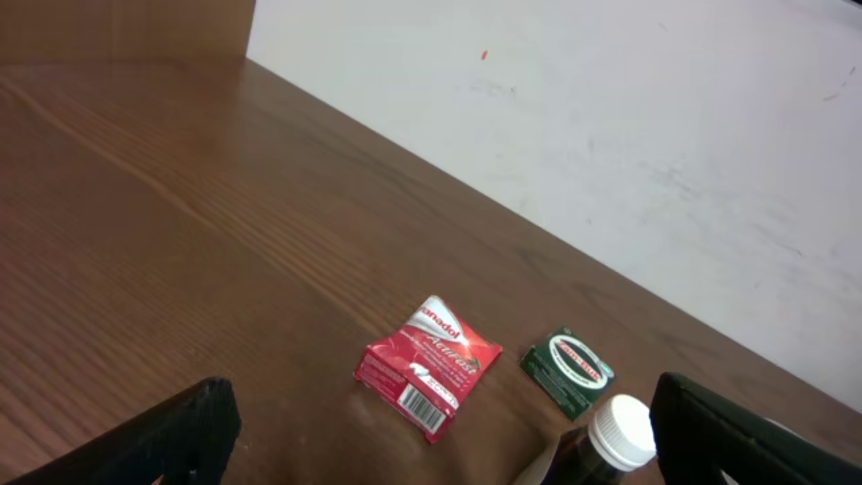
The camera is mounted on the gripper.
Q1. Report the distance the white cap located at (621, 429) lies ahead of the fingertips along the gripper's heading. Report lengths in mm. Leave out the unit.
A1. 73

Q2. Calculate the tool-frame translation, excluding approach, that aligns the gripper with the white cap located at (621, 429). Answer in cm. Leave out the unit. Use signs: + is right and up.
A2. (8.8, -9.5)

